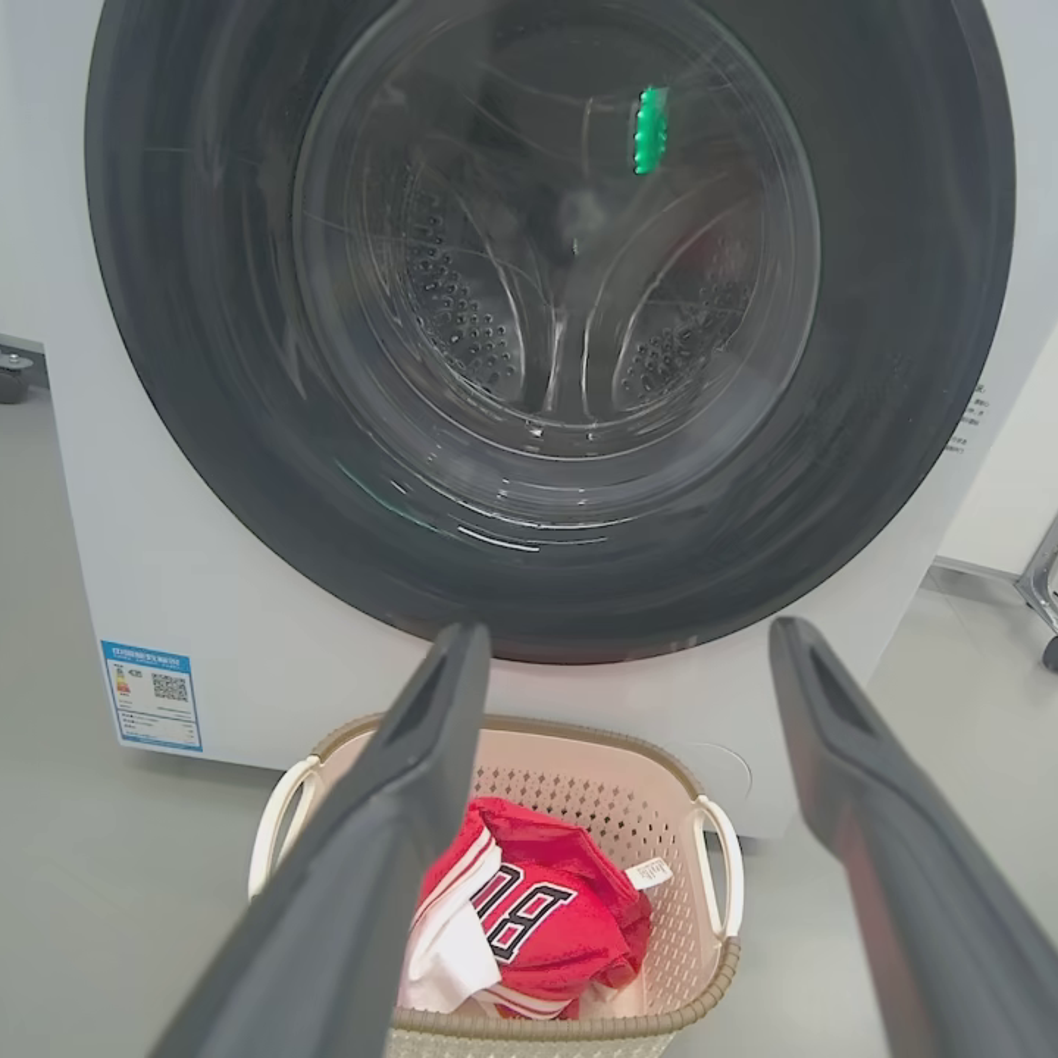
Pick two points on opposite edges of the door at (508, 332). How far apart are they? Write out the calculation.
Physical span: about 44.0 cm
Edges: (119, 332), (994, 332)
Span in the image = 994 - 119 = 875 px
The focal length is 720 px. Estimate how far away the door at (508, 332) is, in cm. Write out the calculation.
Depth = focal length * physical span / span in the image = 720 * 44.0 / 875 = 36.2 cm
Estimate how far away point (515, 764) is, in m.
0.567
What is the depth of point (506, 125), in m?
0.371
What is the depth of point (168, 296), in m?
0.353
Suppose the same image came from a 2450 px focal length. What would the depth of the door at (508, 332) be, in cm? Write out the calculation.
Depth = focal length * physical span / span in the image = 2450 * 44.0 / 875 = 123.2 cm
